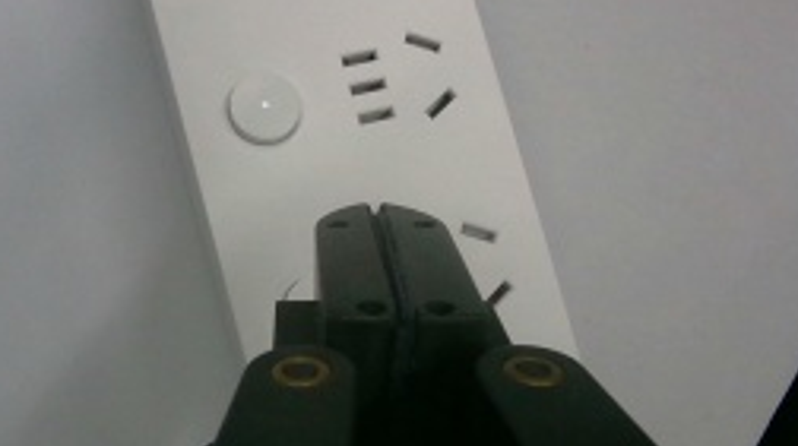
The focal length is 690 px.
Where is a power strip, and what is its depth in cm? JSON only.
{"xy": [343, 112], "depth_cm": 14.2}
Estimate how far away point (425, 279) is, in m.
0.09
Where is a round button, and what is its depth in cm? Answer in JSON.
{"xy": [264, 99], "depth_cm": 13.9}
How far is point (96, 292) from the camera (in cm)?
16.1
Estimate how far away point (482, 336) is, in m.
0.09
